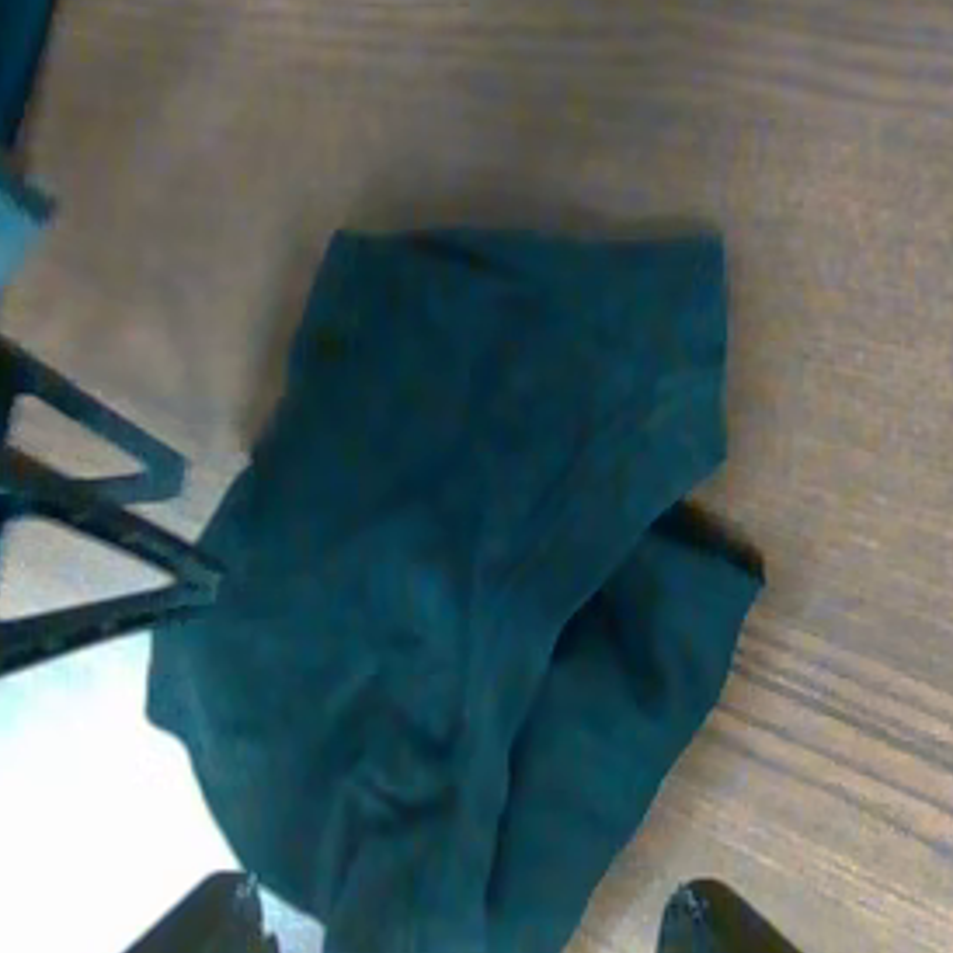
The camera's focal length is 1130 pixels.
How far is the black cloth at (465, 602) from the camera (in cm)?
32.9
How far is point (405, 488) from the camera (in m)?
0.334
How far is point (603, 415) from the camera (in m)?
0.312
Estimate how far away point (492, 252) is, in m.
0.340
